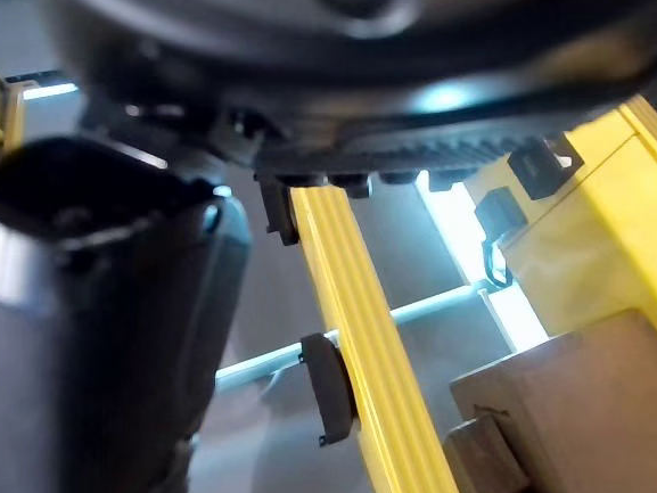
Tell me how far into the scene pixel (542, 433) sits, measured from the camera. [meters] 0.471 meters
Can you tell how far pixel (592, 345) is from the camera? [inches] 20.8 inches
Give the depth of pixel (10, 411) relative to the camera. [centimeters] 4.5 centimeters
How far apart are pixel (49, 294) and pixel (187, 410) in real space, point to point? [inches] 1.4 inches
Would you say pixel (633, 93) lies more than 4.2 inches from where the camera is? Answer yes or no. no
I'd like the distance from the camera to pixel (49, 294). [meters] 0.043 meters
